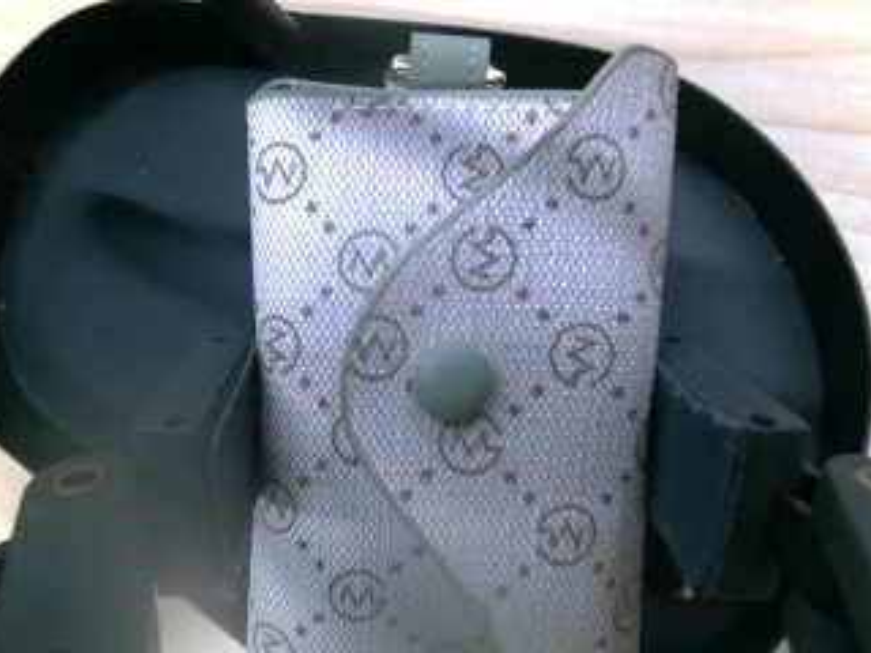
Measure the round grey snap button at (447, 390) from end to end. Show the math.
True span ~ 1.1 cm
Endpoints: (434, 417), (470, 344)
Span in pixels = sqrt((470 - 434)**2 + (417 - 344)**2) = 81 px
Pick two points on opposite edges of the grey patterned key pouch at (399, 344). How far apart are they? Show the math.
True span ~ 5.4 cm
Endpoints: (259, 344), (654, 344)
Span in pixels = 654 - 259 = 395 px
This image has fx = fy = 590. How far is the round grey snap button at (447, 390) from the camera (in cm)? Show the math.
Depth = focal length * true span / span in pixels = 590 * 1.1 / 81 = 8.0 cm
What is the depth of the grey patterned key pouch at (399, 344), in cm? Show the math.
Depth = focal length * true span / span in pixels = 590 * 5.4 / 395 = 8.1 cm
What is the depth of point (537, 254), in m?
0.075
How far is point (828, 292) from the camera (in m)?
0.110
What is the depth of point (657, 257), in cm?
7.8
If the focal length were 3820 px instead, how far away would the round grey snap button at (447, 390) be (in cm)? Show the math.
Depth = focal length * true span / span in pixels = 3820 * 1.1 / 81 = 51.9 cm
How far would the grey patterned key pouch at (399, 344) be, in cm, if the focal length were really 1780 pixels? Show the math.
Depth = focal length * true span / span in pixels = 1780 * 5.4 / 395 = 24.3 cm
